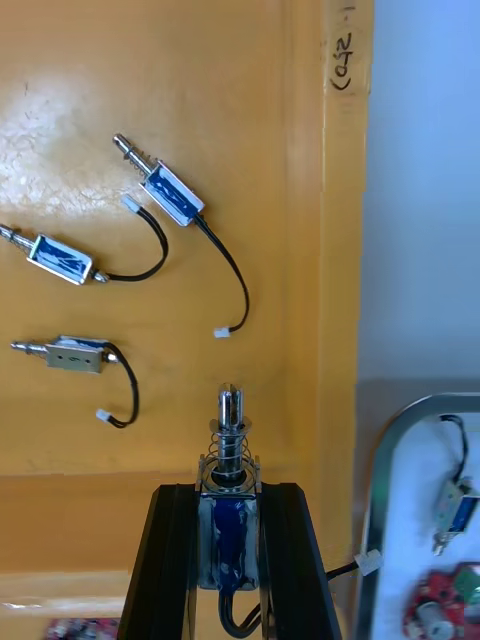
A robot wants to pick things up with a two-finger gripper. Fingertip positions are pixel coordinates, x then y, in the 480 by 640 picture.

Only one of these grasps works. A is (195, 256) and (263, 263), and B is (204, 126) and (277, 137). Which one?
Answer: A

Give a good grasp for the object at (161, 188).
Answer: [[202, 254], [240, 237]]

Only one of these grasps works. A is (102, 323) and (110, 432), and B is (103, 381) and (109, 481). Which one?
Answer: A

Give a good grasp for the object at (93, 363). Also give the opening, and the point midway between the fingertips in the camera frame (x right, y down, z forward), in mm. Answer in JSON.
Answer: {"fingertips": [[82, 385], [144, 342]], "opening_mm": 45, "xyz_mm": [-66, 31, 221]}

